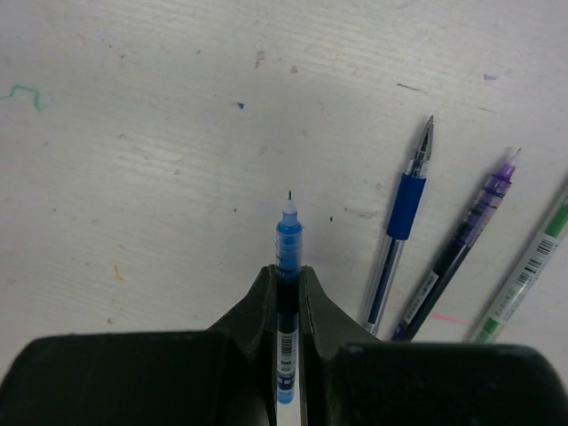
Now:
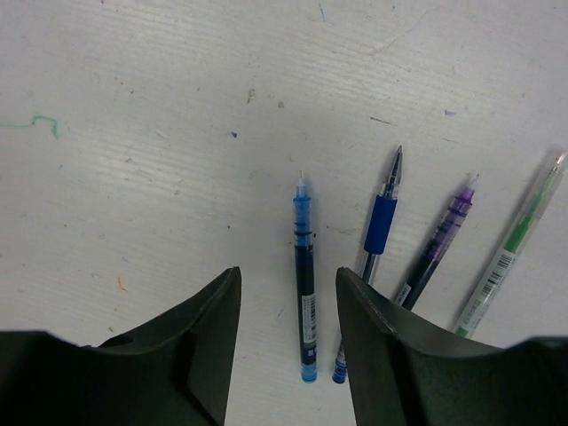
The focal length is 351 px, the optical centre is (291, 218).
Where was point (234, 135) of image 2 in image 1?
[241, 106]
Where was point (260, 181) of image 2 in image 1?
[270, 158]
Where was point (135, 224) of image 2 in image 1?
[131, 207]
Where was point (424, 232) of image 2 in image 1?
[455, 215]
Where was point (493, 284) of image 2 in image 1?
[531, 272]
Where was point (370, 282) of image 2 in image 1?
[391, 271]
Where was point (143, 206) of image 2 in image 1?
[139, 187]
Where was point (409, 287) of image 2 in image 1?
[436, 276]
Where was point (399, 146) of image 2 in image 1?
[430, 117]
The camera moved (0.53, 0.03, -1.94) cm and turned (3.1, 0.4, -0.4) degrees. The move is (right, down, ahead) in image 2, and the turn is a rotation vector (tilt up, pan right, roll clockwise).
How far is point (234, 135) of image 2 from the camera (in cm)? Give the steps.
In image 1: (241, 106)
Lens distortion: small
Without the rotation = (241, 106) rotated by (-3.1, -0.4, 0.4) degrees = (240, 126)
Disparity in y = 126 - 135 = -9 px, too small to triangulate
Depth by eye ~ 17.3 cm
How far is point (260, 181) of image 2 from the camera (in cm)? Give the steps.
In image 1: (270, 158)
Lens distortion: small
Without the rotation = (270, 158) rotated by (-3.1, -0.4, 0.4) degrees = (268, 177)
Disparity in x = 268 - 260 = 8 px, too small to triangulate
Depth by eye ~ 17.9 cm
